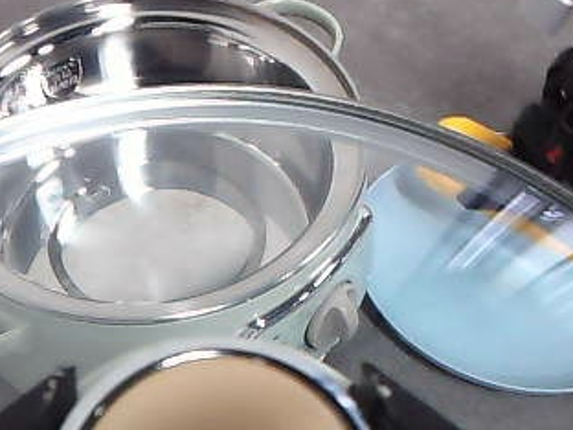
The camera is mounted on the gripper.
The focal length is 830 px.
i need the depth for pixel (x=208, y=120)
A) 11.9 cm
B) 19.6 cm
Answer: B
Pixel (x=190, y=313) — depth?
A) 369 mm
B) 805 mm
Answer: A
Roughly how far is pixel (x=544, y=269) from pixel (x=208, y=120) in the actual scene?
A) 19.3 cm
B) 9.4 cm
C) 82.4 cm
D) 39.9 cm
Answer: D
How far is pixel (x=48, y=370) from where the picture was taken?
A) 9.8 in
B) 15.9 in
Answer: B
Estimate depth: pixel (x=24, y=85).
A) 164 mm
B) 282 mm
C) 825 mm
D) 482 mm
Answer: D
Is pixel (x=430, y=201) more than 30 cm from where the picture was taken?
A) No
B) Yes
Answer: B
